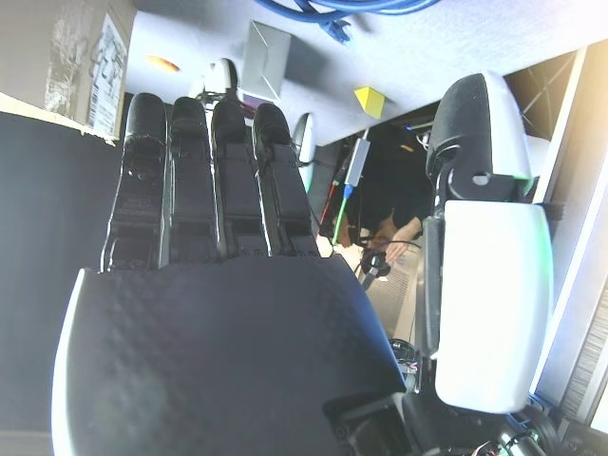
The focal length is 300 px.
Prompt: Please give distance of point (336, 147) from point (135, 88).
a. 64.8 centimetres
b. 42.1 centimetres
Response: a

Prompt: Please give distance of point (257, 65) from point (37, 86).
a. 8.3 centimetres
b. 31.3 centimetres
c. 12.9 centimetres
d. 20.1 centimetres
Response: d

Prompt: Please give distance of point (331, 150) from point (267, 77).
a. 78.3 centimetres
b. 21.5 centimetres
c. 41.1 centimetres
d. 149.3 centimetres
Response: a

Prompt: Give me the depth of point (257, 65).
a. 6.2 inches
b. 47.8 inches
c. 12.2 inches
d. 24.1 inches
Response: c

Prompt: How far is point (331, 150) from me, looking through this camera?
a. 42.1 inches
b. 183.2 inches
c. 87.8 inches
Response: a

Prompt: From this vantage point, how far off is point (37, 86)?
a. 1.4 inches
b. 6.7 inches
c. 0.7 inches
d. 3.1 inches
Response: b

